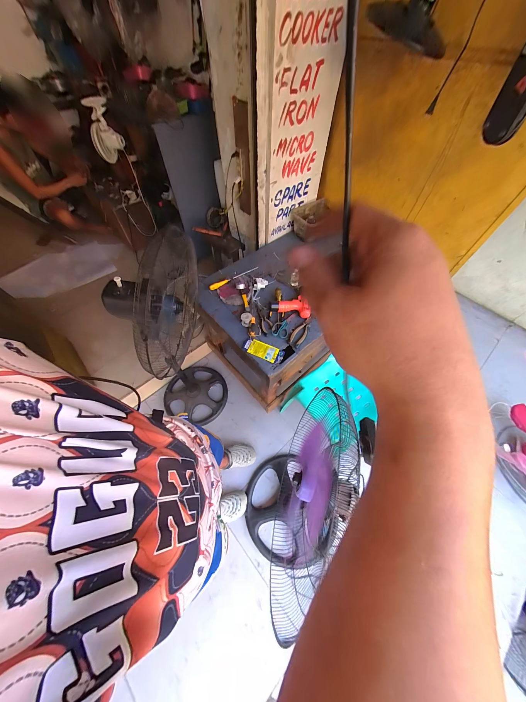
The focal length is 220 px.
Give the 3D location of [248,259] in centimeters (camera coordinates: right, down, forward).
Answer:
(-8.2, -51.9, 125.7)

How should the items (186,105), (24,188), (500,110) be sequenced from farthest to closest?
(24,188) > (186,105) > (500,110)

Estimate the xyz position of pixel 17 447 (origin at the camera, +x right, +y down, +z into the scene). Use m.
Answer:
(-0.177, 0.070, 0.160)

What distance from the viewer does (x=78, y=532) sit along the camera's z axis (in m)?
0.177

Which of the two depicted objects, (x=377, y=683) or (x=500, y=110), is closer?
(x=377, y=683)

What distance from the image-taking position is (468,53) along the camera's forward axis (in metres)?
0.744

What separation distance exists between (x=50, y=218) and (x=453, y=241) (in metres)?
2.982

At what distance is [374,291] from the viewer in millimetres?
114

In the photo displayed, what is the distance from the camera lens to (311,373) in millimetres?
1167

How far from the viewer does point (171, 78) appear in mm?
1421

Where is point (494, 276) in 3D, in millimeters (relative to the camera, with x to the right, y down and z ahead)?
(1864, -601, 1778)

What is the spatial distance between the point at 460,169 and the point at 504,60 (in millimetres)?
299

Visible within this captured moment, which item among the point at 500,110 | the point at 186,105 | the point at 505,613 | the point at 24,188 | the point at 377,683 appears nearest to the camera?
the point at 377,683

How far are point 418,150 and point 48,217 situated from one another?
2.717 meters

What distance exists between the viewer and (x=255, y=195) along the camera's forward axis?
3.936ft

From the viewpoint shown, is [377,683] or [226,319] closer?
[377,683]

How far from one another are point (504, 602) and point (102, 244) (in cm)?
374.0

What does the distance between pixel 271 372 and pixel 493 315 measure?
7.386 feet

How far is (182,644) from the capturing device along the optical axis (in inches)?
36.71

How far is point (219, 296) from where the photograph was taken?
110.8cm

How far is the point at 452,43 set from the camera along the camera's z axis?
741mm

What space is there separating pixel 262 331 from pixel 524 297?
2196 mm

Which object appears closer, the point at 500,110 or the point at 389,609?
the point at 389,609
